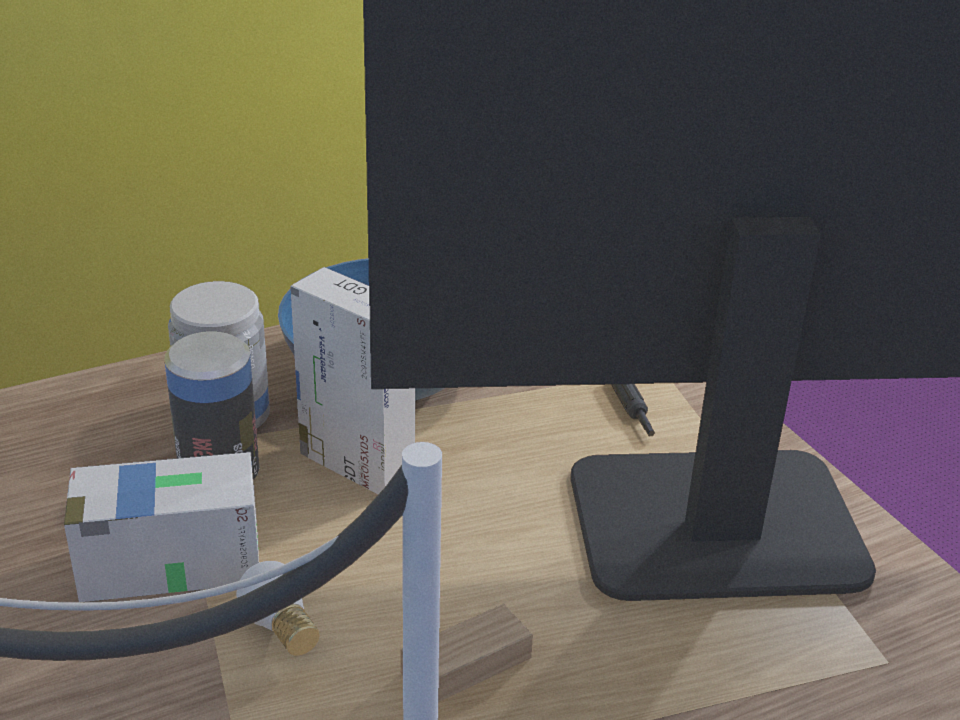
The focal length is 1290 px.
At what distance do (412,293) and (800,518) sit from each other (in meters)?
0.377

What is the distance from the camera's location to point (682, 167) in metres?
0.859

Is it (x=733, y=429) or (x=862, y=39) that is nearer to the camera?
(x=862, y=39)

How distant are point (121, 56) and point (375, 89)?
0.590 meters

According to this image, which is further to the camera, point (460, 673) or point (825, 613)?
point (825, 613)

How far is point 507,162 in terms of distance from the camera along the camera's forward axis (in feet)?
2.780

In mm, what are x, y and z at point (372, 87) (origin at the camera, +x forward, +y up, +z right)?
(812, 171, -67)

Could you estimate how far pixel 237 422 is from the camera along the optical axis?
1.021 m

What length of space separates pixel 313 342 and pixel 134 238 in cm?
47.5

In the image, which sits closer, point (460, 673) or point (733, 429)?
point (460, 673)

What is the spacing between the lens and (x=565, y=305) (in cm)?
91.2

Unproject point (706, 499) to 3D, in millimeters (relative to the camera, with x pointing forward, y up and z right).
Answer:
(987, -106, 173)

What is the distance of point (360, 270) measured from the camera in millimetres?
1245

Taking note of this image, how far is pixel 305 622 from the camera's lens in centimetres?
89.1

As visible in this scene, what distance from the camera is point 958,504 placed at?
2518 mm

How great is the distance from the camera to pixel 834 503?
1054mm

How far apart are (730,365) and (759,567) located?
0.173 metres
